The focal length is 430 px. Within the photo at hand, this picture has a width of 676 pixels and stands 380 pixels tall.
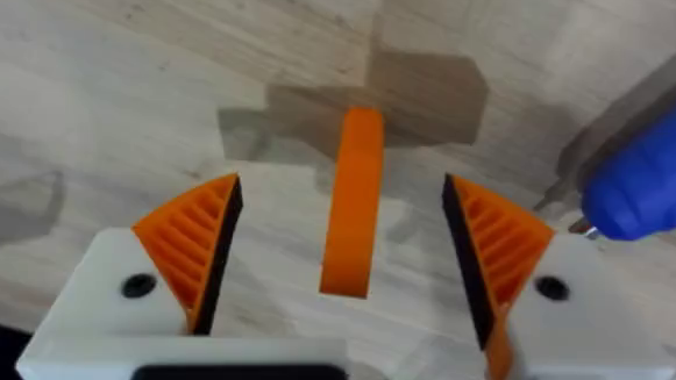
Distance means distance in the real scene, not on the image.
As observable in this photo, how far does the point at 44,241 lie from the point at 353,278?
0.837 feet

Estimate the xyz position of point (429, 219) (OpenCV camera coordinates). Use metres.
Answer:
(0.056, 0.018, 0.261)

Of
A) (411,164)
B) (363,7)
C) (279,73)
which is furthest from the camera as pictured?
(411,164)

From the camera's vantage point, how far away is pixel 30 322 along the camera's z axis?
1.198ft

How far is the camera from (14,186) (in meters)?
0.28

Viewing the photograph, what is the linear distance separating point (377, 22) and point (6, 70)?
198 millimetres

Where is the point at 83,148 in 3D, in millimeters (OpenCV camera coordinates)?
(-151, -25, 252)

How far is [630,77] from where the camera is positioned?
0.20 meters

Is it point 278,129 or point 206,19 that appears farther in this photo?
point 278,129

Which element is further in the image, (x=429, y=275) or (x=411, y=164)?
(x=429, y=275)

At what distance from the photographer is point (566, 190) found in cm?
24.0

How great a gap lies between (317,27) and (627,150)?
0.513ft

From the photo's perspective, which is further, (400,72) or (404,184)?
(404,184)

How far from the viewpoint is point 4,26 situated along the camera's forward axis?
21.1 cm

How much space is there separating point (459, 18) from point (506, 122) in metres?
0.06

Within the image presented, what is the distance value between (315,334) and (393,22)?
24.5 cm

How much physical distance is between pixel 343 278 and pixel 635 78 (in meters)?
0.17

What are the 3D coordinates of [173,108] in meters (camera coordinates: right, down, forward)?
(-0.089, -0.044, 0.231)

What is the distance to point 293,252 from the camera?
0.29 m

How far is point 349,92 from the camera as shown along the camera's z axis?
0.710 feet

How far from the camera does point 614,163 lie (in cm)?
20.0

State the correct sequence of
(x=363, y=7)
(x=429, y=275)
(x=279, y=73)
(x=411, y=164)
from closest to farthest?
1. (x=363, y=7)
2. (x=279, y=73)
3. (x=411, y=164)
4. (x=429, y=275)

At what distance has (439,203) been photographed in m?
0.25
